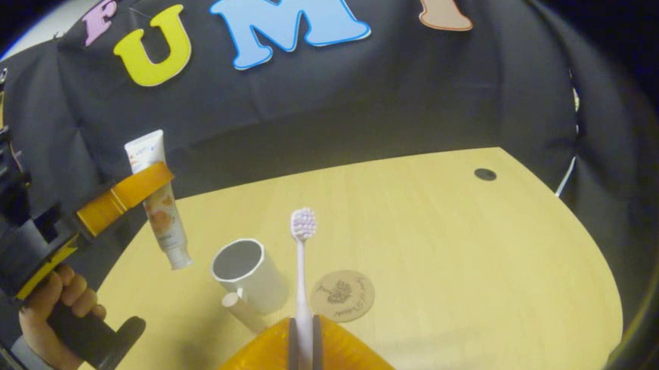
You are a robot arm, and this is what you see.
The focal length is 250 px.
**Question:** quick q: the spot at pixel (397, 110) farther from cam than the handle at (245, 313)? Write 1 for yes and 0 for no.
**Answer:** 1

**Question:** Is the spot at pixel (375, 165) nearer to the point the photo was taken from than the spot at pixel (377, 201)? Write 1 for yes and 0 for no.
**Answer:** 0

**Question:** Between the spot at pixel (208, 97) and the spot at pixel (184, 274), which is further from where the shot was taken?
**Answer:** Depth comparison of the spot at pixel (184, 274) and the spot at pixel (208, 97): the farther is the spot at pixel (208, 97).

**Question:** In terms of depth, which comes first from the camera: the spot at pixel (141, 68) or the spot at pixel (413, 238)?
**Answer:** The nearer to the camera, of the spot at pixel (141, 68) and the spot at pixel (413, 238), is the spot at pixel (413, 238).

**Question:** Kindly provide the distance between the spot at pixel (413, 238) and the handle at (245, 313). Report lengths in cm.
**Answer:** A string stretched from the spot at pixel (413, 238) to the handle at (245, 313) would measure 28.5 cm.

